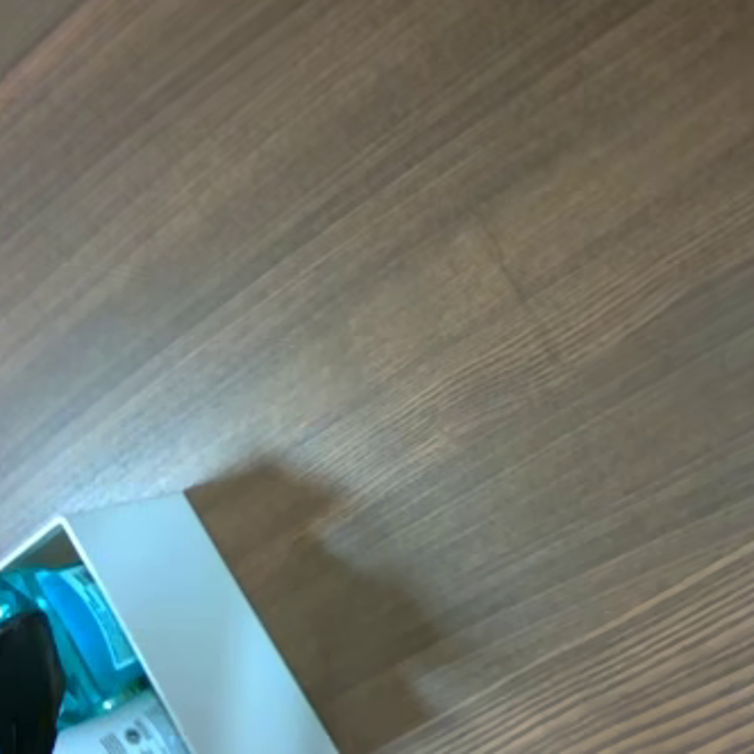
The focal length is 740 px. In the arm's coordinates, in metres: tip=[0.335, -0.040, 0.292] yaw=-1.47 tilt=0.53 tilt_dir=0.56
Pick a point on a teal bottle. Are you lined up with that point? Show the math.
Teal bottle: at (103, 673)
Where the gripper would land: (580, 467)
Offset right in the image ≈ -0.215 m
Offset up in the image ≈ -0.095 m
Image right, in the arm's axes = (cos(yaw), sin(yaw)) = (cos(-1.47), sin(-1.47)) = (0.101, -0.995)
Image up, in the arm's axes = (-sin(yaw), cos(yaw)) = (0.995, 0.101)
Move = offset right * image right + offset up * image up = -0.215 * (0.101, -0.995) + (-0.095) * (0.995, 0.101) = (-0.116, 0.204) m
New position = tip + move = (0.335, -0.040) + (-0.116, 0.204) = (0.219, 0.164) m
Length of the move = sqrt((-0.116)^2 + 0.204^2) = 0.235 m
Lined up (within 0.02 m)? 0.235 >= 0.02, so no
